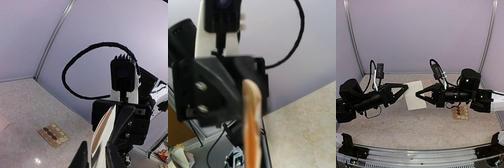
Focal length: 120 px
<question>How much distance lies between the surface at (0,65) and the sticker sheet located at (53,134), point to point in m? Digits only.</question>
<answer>0.493</answer>
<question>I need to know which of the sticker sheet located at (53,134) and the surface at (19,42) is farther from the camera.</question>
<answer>surface at (19,42)</answer>
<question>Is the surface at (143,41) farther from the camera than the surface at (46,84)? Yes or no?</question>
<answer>no</answer>
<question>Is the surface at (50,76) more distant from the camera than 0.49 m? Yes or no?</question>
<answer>yes</answer>
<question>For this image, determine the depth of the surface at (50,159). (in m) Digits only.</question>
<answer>0.402</answer>
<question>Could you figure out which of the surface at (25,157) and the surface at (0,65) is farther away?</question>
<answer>surface at (0,65)</answer>
